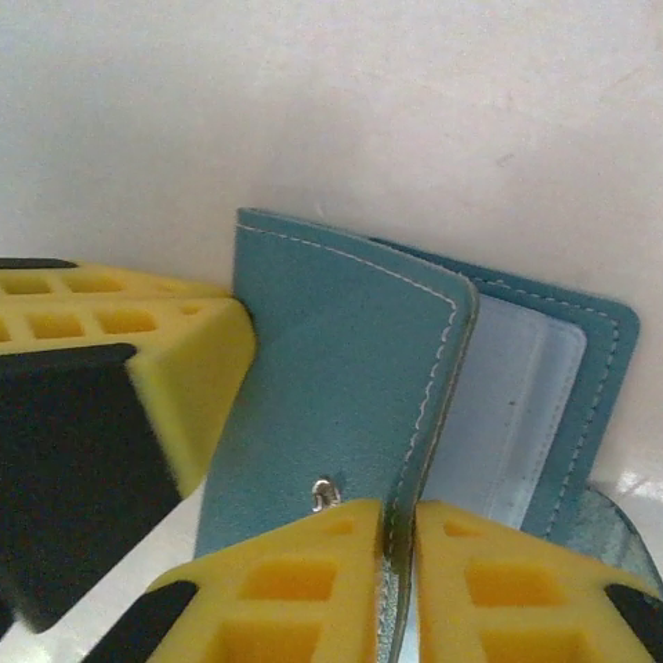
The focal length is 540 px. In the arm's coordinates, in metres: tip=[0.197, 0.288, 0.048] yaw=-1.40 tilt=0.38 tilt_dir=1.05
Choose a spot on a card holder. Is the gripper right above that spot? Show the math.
Card holder: pixel (352, 373)
Where the gripper would land: (423, 479)
Offset right in the image ≈ -0.017 m
Offset up in the image ≈ 0.020 m
Image right, in the arm's axes = (cos(yaw), sin(yaw)) = (cos(-1.40), sin(-1.40)) = (0.170, -0.985)
Image up, in the arm's axes = (-sin(yaw), cos(yaw)) = (0.985, 0.170)
Move = offset right × image right + offset up × image up = -0.017 × (0.170, -0.985) + 0.020 × (0.985, 0.170) = (0.017, 0.020) m
Goal = tip + move = (0.197, 0.288) + (0.017, 0.020) = (0.214, 0.308) m
Length of the move = √(0.017² + 0.020²) = 0.026 m
Lined up (within 0.02 m)? 0.026 ≥ 0.02, so no
